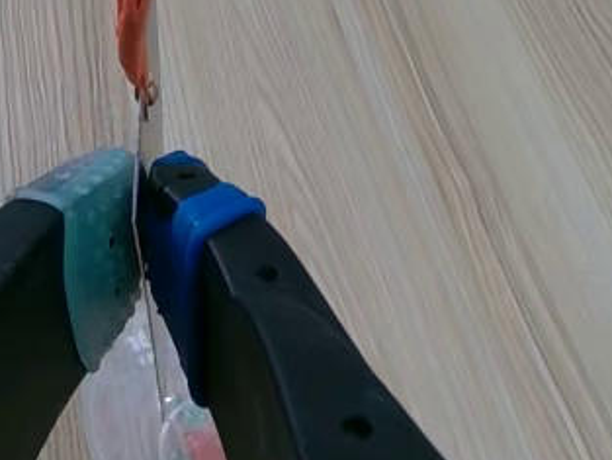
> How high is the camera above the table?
The lens's height over the table is 384 millimeters.
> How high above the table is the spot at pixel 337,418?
The spot at pixel 337,418 is 316 millimeters above the table.
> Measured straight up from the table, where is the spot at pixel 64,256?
Relative to the table, the height of the spot at pixel 64,256 is 289 millimeters.
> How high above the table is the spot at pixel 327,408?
Measured up from the table, the spot at pixel 327,408 is at 315 millimeters.
